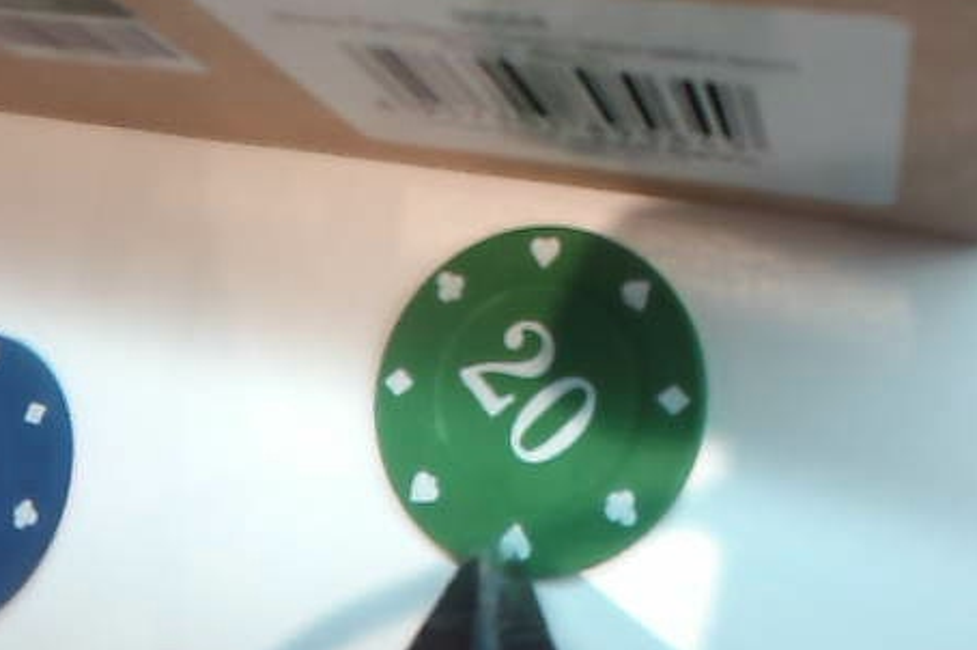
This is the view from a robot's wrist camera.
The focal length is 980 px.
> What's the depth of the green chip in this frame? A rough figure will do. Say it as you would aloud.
One hundred ten millimetres.
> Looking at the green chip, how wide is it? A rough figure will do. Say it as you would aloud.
Thirty-eight millimetres.
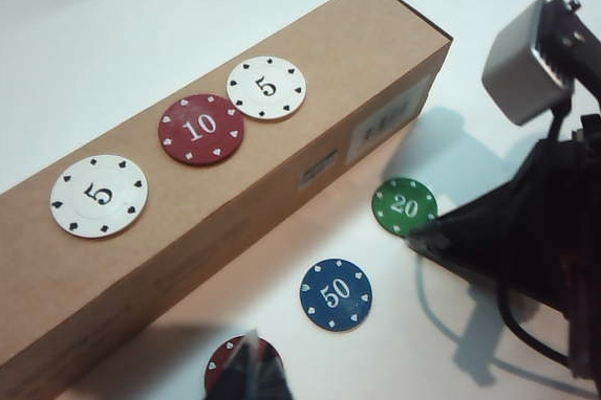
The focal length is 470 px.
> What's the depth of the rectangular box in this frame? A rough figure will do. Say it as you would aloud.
One hundred seventy-nine millimetres.
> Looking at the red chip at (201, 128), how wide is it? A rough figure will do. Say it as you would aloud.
Thirty-eight millimetres.
